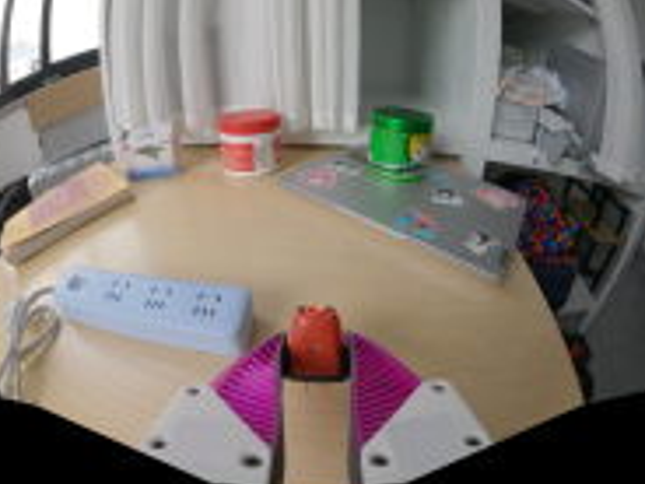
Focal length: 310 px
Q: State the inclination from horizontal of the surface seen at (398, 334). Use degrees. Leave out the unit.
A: 0
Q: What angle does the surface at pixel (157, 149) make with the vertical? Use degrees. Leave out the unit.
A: 9
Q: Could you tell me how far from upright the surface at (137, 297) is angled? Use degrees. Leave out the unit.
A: 88
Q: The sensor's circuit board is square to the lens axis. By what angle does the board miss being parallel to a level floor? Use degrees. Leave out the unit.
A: 53
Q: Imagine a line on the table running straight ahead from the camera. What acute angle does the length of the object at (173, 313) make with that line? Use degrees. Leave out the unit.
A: 90
